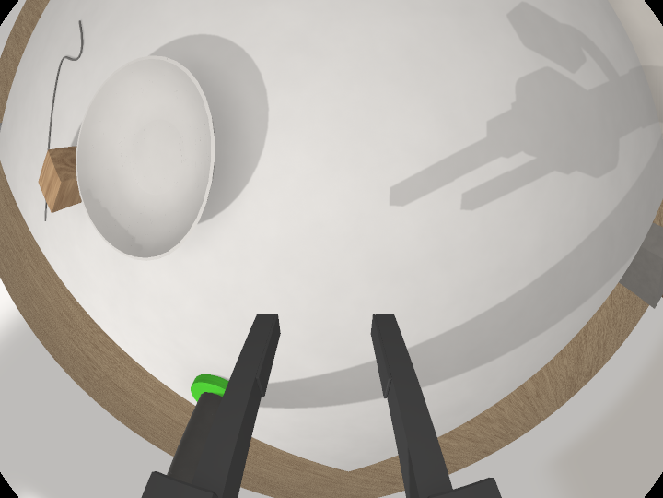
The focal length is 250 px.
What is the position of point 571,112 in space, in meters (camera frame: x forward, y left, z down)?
(0.161, -0.283, -0.161)

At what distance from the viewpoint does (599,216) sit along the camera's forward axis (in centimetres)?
20.4

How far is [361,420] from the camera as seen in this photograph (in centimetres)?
33.8

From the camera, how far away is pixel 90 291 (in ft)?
0.859

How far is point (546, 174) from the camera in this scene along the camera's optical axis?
0.193m

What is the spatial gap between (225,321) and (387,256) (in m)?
0.195

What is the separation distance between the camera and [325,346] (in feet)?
0.895

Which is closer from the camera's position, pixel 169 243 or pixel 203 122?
pixel 203 122

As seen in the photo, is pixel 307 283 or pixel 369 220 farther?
pixel 307 283

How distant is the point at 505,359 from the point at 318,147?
390mm

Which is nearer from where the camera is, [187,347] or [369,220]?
[369,220]

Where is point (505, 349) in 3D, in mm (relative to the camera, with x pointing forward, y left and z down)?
(282, -256, 147)

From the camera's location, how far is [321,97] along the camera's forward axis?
0.590 ft

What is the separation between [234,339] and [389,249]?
0.210 m

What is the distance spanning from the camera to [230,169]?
0.664 feet

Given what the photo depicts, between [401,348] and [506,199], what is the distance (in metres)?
0.205

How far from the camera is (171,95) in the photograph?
6.43 inches
